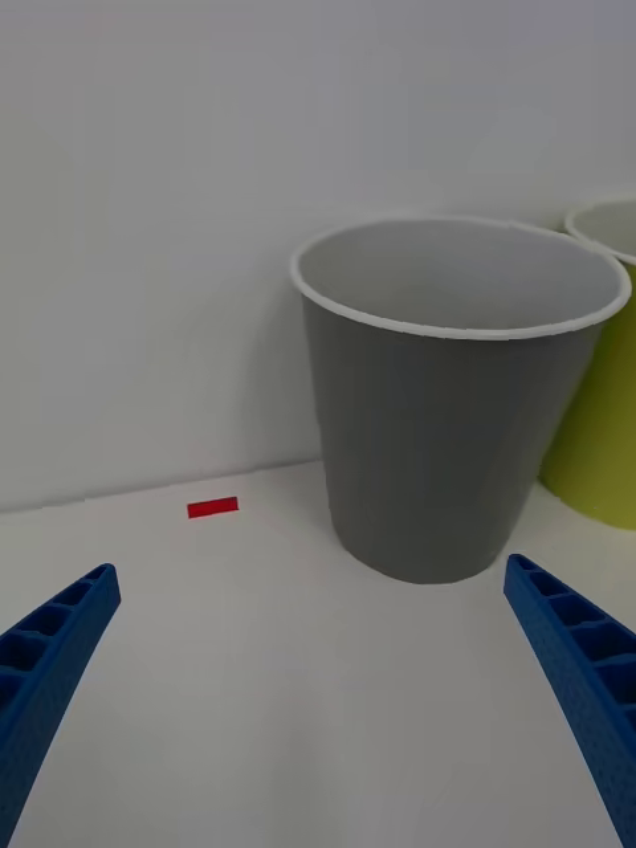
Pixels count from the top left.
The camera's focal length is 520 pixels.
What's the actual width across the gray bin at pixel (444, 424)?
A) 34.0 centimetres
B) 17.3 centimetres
B) 17.3 centimetres
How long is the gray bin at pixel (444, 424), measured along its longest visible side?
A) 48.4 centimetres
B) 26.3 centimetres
B) 26.3 centimetres
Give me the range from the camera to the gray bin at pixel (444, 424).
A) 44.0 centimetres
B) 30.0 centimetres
B) 30.0 centimetres
